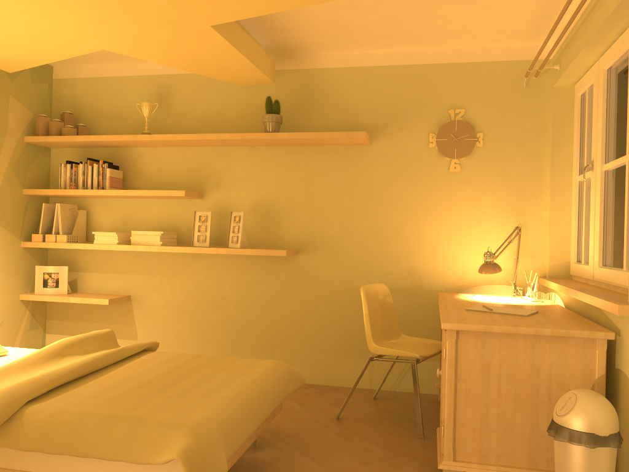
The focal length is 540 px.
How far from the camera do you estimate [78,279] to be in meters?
4.37

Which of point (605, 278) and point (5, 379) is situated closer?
point (5, 379)

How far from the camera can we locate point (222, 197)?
13.5ft

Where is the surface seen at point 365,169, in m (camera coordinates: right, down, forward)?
(0.37, -0.47, 3.89)

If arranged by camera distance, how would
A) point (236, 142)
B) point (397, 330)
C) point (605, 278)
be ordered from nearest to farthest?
1. point (605, 278)
2. point (397, 330)
3. point (236, 142)

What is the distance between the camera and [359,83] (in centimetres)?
391

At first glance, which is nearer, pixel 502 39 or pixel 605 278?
pixel 605 278

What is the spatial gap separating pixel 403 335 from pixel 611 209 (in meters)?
1.41

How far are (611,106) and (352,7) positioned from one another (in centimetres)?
152

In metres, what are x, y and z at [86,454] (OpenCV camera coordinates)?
(-0.77, 0.74, 1.84)

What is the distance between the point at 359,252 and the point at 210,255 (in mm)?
1130

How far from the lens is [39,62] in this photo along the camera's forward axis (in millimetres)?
3543

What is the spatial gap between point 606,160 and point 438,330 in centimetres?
153

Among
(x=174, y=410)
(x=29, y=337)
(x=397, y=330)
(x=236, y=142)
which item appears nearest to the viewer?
(x=174, y=410)

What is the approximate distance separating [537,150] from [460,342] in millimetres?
1880

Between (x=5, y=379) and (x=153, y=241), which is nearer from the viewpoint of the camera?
(x=5, y=379)

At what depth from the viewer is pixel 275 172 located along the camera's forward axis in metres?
4.03

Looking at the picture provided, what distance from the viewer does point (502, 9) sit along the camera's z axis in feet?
10.2

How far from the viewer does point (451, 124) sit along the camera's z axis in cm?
375

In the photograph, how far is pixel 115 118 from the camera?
4.31 metres

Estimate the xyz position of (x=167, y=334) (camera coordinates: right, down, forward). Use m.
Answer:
(-1.13, 0.76, 4.20)

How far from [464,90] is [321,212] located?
1.31 metres

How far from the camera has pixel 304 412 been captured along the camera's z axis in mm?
3314
